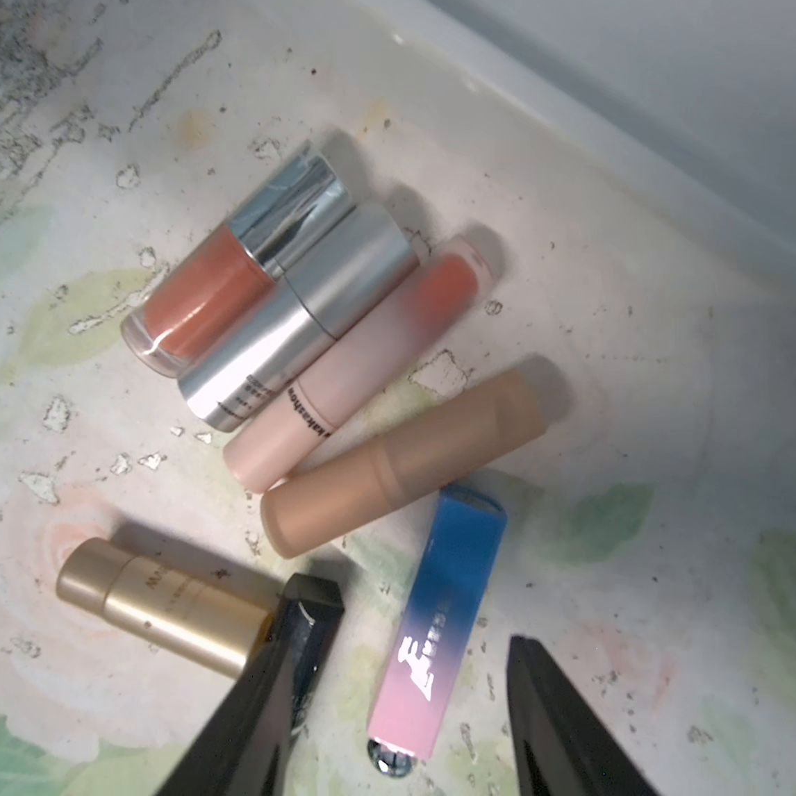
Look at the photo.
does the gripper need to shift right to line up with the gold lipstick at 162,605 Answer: no
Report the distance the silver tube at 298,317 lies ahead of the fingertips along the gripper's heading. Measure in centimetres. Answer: 6.1 cm
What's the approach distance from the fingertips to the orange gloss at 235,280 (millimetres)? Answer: 68 mm
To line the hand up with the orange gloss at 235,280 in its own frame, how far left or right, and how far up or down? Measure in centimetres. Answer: left: 4.4 cm, up: 5.6 cm
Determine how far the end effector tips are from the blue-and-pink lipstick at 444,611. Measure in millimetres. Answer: 38 mm
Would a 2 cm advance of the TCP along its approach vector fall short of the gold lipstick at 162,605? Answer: yes
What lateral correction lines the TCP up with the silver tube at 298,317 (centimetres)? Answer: left: 2.6 cm
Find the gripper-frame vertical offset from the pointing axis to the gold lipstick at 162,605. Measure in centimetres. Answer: down: 2.8 cm
